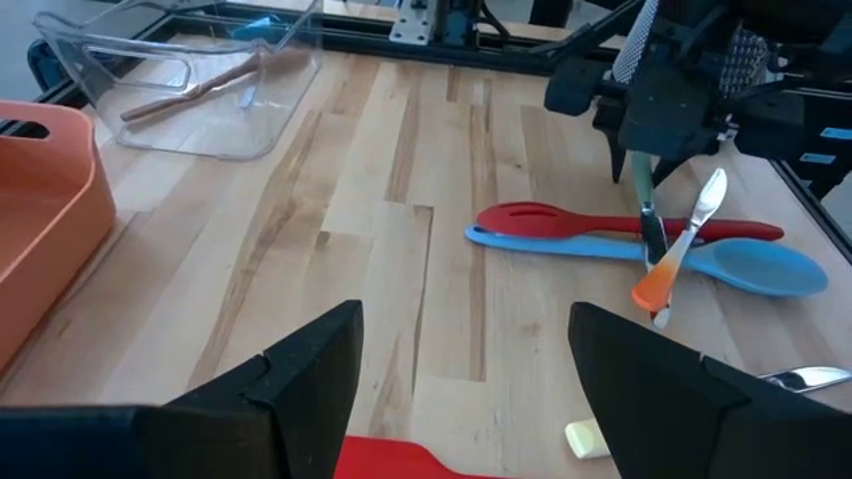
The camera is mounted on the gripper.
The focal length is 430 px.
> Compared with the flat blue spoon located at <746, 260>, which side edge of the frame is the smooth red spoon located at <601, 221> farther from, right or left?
right
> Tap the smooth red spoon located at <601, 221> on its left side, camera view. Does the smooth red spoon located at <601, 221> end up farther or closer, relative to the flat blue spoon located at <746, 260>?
closer
